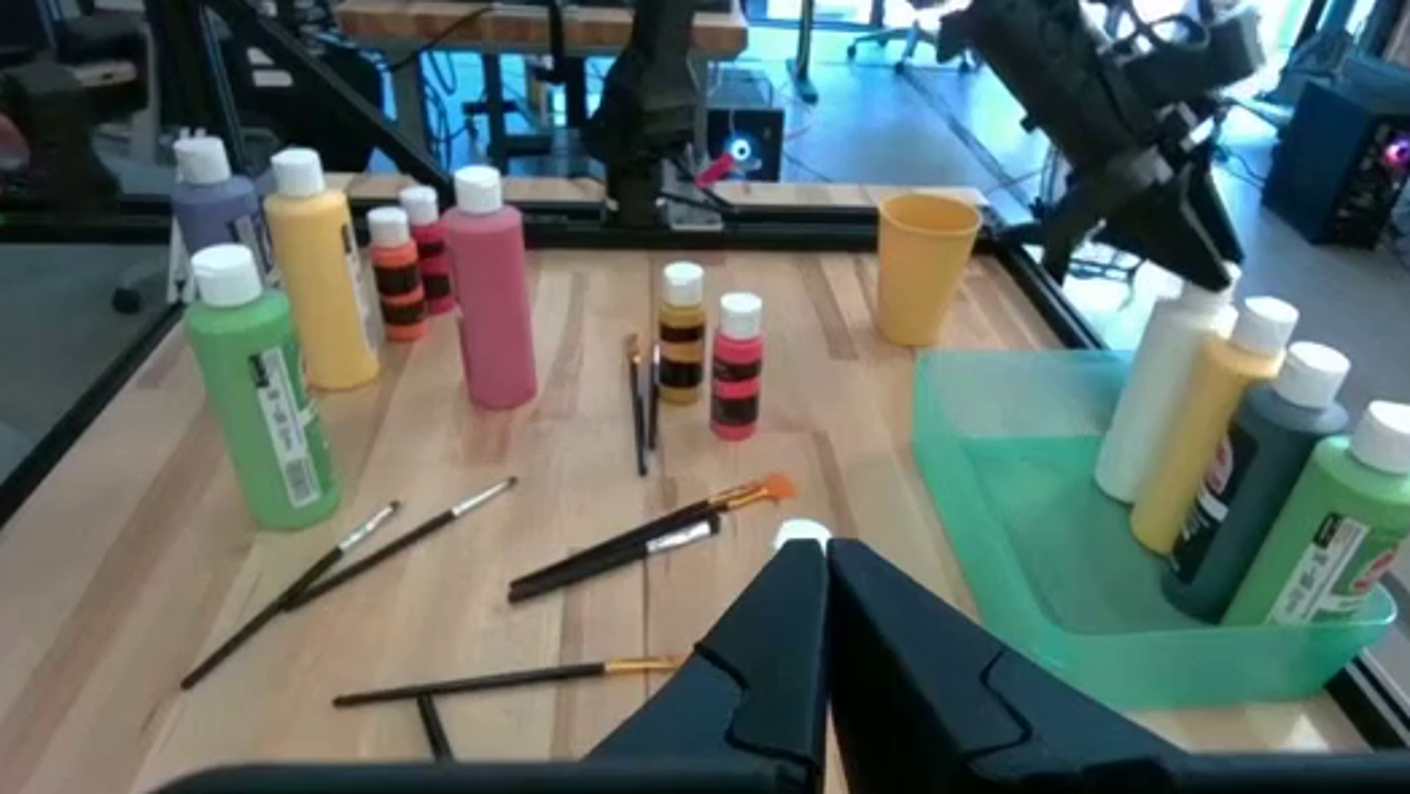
If the white cap at [1397, 426] had been mistakenly moved to exactly where the green paint bottle at [243, 343] is, which way would it need to go back in the image, right or left?
Answer:
right
To help someone find the white cap at [1397, 426], should I tell them to look right of the green paint bottle at [243, 343] in the image?
Answer:
yes
